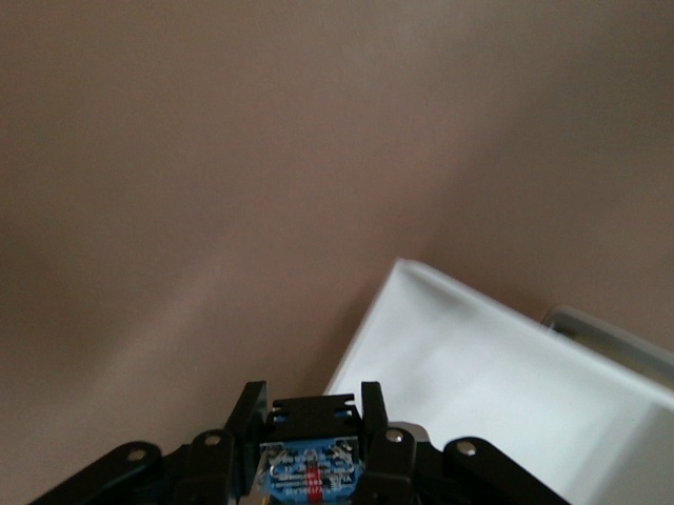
d(the spot at pixel (363,484), the white drawer near (495,388)) (cm):
26.3
measured depth of the spot at pixel (330,335) (cm):
31.7
the spot at pixel (27,279) z distance from camera (cm):
30.2
camera range to the button near (311,464) (cm):
12.9
